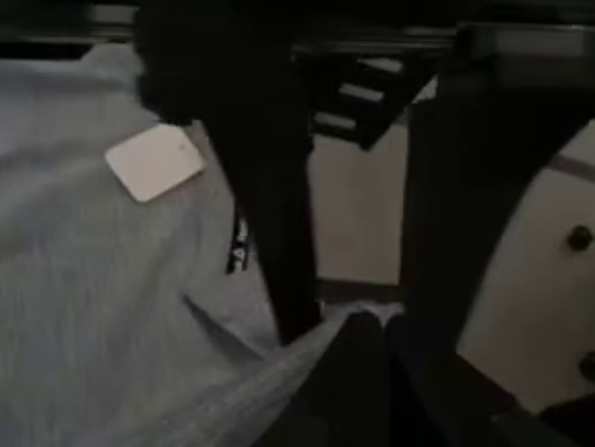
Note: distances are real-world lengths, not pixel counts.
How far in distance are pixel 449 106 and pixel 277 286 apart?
5.4 centimetres

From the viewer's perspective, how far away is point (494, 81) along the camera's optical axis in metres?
0.127

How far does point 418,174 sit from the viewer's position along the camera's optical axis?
0.159 m

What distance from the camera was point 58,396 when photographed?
0.989ft

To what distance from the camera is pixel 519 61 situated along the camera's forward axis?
0.421 feet

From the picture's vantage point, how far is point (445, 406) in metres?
0.073

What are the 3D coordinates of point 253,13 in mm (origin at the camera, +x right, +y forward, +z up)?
(-8, 127, 39)

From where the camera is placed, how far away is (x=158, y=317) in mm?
338

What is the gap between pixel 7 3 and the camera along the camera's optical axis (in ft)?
0.363

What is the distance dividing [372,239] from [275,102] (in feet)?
4.423

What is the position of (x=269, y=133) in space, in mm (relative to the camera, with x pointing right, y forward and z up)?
(-5, 130, 17)

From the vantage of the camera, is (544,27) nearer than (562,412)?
Yes

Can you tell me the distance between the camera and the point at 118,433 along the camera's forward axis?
303 mm

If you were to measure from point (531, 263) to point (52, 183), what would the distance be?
147.5cm

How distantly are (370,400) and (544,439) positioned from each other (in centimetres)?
1.9

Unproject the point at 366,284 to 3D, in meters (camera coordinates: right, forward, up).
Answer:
(0.147, 1.391, -0.127)

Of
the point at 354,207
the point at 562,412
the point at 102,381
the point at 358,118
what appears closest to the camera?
the point at 102,381

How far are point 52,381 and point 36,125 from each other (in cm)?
14.1

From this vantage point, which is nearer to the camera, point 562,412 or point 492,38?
point 492,38

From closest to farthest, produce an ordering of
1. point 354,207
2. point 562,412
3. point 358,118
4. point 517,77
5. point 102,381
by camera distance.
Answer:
point 517,77 < point 102,381 < point 358,118 < point 562,412 < point 354,207

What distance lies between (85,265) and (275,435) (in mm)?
286

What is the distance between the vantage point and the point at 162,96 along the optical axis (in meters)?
0.126

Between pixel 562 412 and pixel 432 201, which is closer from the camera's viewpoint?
pixel 432 201
